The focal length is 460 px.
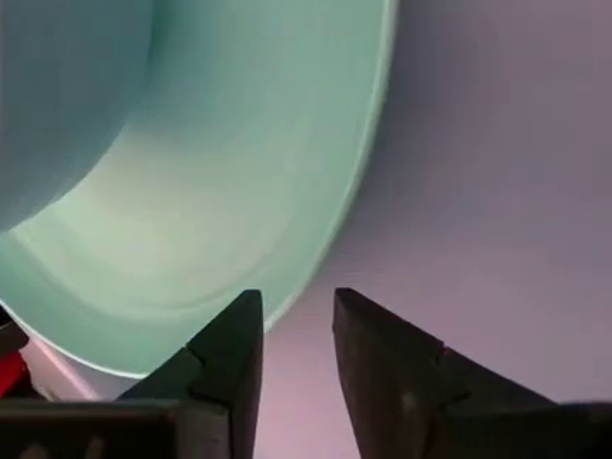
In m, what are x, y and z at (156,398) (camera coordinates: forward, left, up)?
(0.056, 0.019, -0.021)

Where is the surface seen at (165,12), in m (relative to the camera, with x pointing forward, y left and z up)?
(0.151, 0.048, 0.074)

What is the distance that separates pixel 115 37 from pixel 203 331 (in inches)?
3.06

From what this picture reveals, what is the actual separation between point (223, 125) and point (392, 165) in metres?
0.059

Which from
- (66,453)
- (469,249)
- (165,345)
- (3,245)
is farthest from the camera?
(3,245)

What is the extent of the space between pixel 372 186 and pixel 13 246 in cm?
17.7

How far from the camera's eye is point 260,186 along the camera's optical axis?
15.3cm

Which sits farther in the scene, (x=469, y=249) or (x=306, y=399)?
(x=306, y=399)

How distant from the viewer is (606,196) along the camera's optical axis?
0.114 meters

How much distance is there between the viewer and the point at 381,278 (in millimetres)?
149

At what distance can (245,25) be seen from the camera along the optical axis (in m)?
0.140

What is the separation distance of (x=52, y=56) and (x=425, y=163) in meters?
0.096

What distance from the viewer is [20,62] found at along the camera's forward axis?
0.263 feet

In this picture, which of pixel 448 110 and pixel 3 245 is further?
pixel 3 245

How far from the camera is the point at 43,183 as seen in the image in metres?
0.110

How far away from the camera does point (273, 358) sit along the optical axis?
7.19 inches

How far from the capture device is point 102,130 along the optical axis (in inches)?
4.78

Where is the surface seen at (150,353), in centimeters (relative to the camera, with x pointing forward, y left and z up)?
(17.4, 6.1, -4.9)

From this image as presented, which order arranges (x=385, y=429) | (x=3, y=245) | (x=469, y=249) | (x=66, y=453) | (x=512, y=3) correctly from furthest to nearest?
(x=3, y=245), (x=469, y=249), (x=512, y=3), (x=385, y=429), (x=66, y=453)

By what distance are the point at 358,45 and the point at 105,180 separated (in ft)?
0.408

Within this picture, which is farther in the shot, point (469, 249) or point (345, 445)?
point (345, 445)

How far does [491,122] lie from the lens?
12.0 cm

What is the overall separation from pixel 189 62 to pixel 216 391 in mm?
126
